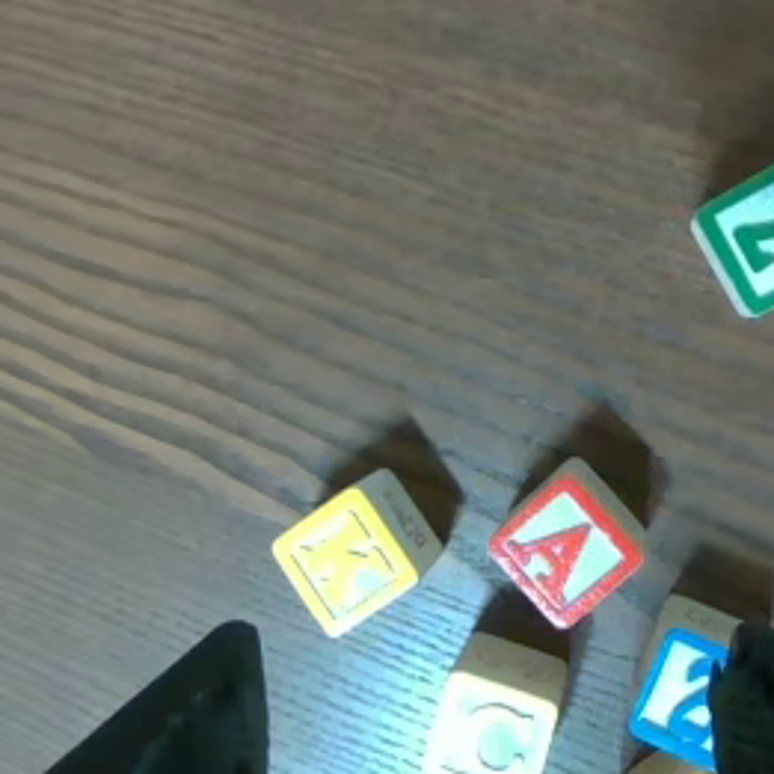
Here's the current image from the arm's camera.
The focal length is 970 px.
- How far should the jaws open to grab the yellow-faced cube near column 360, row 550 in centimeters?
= 4.0
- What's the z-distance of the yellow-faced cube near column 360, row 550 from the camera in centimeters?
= 24.9
